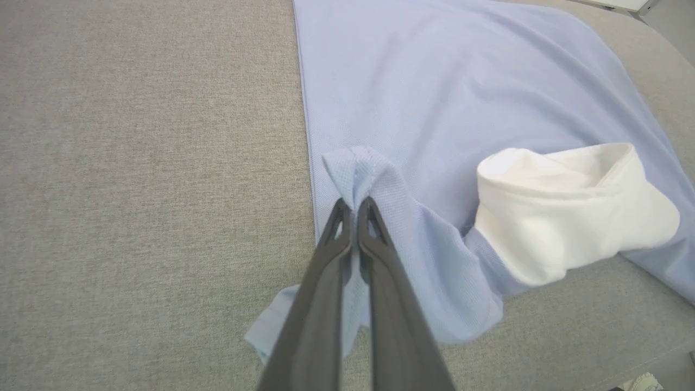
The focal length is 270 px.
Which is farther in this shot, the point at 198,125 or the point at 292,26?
the point at 292,26

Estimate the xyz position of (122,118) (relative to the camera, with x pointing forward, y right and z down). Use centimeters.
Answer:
(18.2, -15.9, -4.8)

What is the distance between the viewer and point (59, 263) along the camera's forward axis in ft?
0.475

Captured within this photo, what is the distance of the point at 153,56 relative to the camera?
207mm

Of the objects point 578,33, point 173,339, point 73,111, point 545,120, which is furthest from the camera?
point 578,33

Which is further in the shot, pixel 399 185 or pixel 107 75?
pixel 107 75

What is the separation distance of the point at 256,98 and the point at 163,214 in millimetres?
105

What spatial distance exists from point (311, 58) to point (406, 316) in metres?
0.224

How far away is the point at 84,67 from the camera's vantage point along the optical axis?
196 mm

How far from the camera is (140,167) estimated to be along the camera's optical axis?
0.171 m

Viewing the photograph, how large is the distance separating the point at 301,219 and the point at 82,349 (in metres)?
0.138

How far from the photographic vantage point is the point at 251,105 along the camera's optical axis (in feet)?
0.658

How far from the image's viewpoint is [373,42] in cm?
25.1

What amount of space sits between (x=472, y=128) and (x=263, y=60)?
186 millimetres

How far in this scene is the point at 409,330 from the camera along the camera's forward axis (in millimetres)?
57

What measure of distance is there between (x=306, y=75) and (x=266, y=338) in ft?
0.635

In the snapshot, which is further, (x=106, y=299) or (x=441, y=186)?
(x=441, y=186)

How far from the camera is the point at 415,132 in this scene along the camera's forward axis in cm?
21.3

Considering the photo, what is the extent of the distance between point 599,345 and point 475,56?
27.3 cm

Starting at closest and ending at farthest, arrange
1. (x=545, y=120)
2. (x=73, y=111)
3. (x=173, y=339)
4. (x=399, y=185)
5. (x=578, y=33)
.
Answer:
(x=399, y=185)
(x=173, y=339)
(x=73, y=111)
(x=545, y=120)
(x=578, y=33)

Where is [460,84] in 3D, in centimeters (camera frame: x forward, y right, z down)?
(24.4, 10.7, -9.5)

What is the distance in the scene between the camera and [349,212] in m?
0.092

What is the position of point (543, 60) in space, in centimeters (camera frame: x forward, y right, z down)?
(28.7, 22.1, -14.1)
